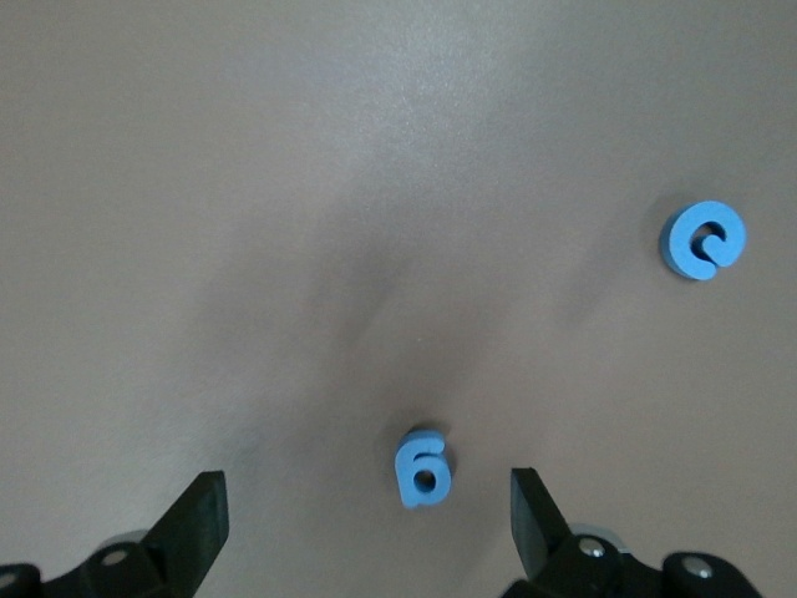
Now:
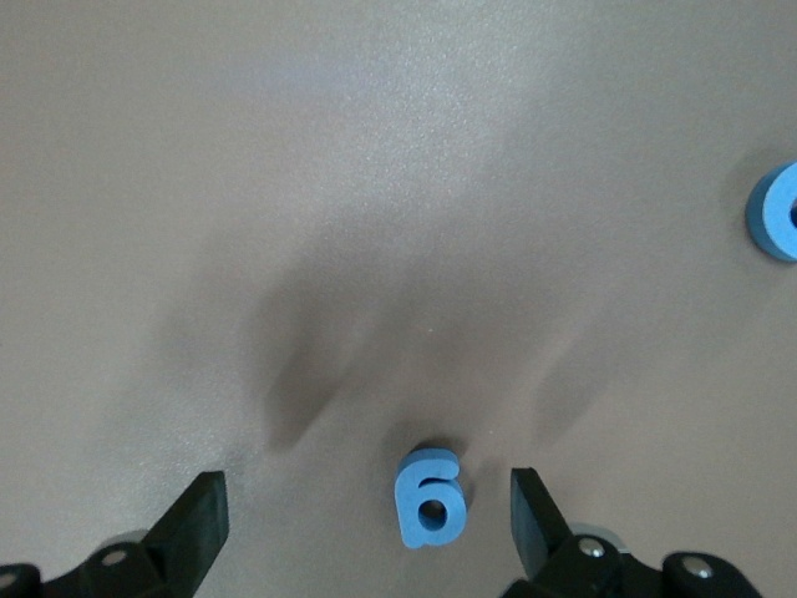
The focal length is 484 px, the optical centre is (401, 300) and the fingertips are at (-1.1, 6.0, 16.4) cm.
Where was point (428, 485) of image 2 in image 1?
[420, 458]
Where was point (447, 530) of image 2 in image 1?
[436, 492]
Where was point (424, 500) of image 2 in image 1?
[417, 470]
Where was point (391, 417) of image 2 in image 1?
[390, 405]
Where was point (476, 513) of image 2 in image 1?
[458, 479]
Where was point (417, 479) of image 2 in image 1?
[412, 454]
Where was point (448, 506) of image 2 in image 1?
[437, 474]
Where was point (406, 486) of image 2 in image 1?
[404, 460]
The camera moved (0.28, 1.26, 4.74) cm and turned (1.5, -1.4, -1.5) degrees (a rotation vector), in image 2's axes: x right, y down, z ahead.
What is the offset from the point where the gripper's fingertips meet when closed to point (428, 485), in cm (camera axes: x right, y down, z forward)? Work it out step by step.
In image 1: (420, 458)
Lens distortion: small
Corrected for the turn = (420, 458) rotated by (-1.5, 1.4, 1.5) degrees = (428, 473)
Parallax in y = 473 - 485 = -12 px
Pixels from centre = 473 - 300 = 173 px
Depth = (focal length * move down - pixels from centre * move ahead) / parallax = (484 * 1.26 - 173 * 4.74) / (-12) = (609.84 - 820.02) / (-12) = -210.18 / (-12) = 17.5 cm
Right of the camera = (x - centre x) * depth / focal length = (428 - 401) * 17.5 / 484 = 1.0 cm
Down from the camera = (y - centre y) * depth / focal length = (485 - 300) * 17.5 / 484 = 6.7 cm
From the fingertips = (right, down, depth) - fingertips = (1.0, 6.7, 17.5) - (-1.1, 6.0, 16.4) = (2.1, 0.7, 1.1) cm
Is that point where the fingertips would close? maybe
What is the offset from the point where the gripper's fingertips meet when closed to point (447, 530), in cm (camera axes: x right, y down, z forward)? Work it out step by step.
In image 1: (436, 492)
Lens distortion: small
Corrected for the turn = (436, 492) rotated by (-1.5, 1.4, 1.5) degrees = (443, 508)
Parallax in y = 508 - 530 = -22 px
Pixels from centre = 508 - 300 = 208 px
Depth = (focal length * move down - pixels from centre * move ahead) / parallax = (484 * 1.26 - 208 * 4.74) / (-22) = (609.84 - 985.92) / (-22) = -376.08 / (-22) = 17.1 cm
Right of the camera = (x - centre x) * depth / focal length = (447 - 401) * 17.1 / 484 = 1.6 cm
Down from the camera = (y - centre y) * depth / focal length = (530 - 300) * 17.1 / 484 = 8.1 cm
From the fingertips = (right, down, depth) - fingertips = (1.6, 8.1, 17.1) - (-1.1, 6.0, 16.4) = (2.7, 2.1, 0.7) cm
Is that point where the fingertips would close? no
